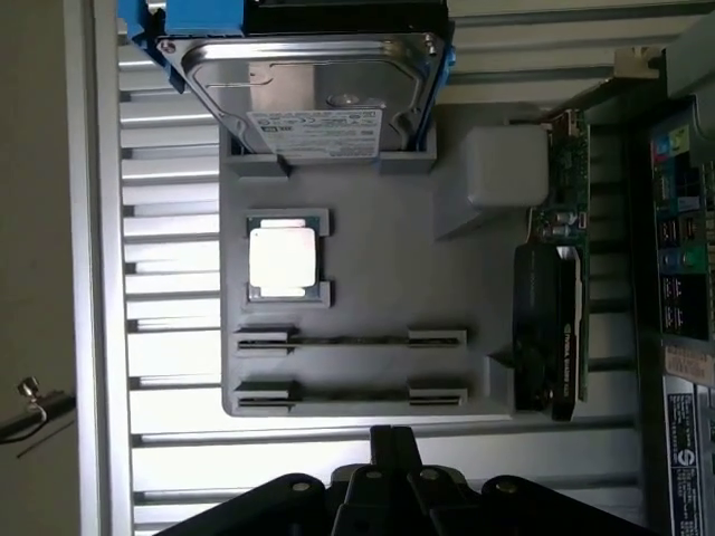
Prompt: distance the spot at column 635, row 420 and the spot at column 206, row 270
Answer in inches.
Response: approx. 12.1 in

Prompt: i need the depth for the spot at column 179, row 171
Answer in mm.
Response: approx. 305 mm

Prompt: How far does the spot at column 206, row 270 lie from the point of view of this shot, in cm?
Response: approx. 30.4 cm

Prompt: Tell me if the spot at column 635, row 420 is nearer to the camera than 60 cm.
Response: yes

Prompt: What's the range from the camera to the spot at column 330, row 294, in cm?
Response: approx. 28.4 cm

